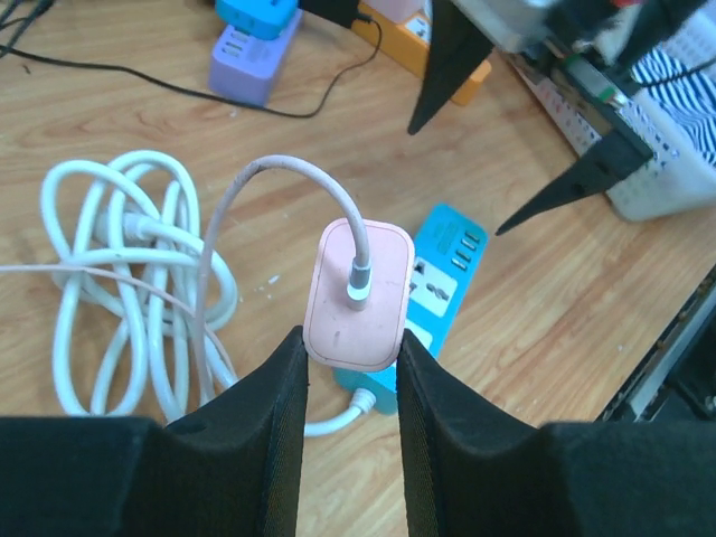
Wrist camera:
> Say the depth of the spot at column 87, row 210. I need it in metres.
Approximately 0.246 metres.
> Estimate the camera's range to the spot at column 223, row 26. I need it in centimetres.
Close to 43.4 centimetres.
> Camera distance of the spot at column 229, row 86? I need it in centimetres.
Close to 38.1 centimetres.
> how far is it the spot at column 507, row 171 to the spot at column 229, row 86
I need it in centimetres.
About 26.5 centimetres.
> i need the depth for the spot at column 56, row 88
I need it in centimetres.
Close to 33.9 centimetres.
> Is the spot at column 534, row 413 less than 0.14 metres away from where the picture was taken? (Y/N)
N.
